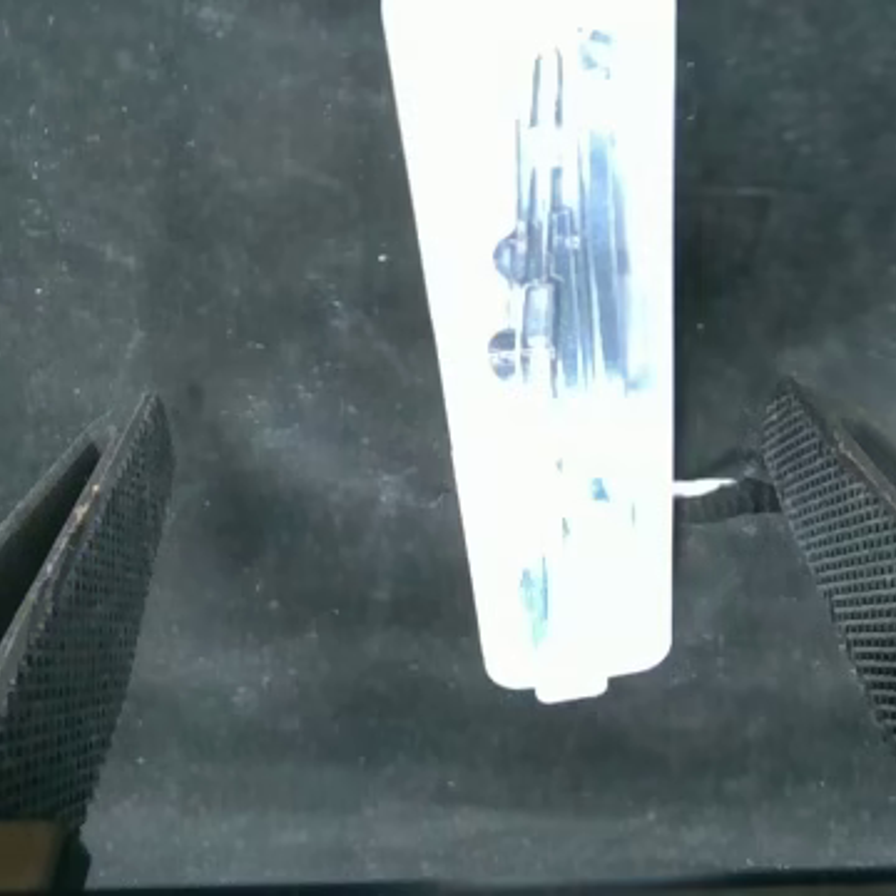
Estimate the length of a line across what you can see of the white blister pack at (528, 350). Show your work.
Physical size ~ 3.6 cm
Opposite edges: (439, 350), (670, 350)
Size in pixels = 670 - 439 = 231 px
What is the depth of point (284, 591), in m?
0.154
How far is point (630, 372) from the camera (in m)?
0.125
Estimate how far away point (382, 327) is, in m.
0.128
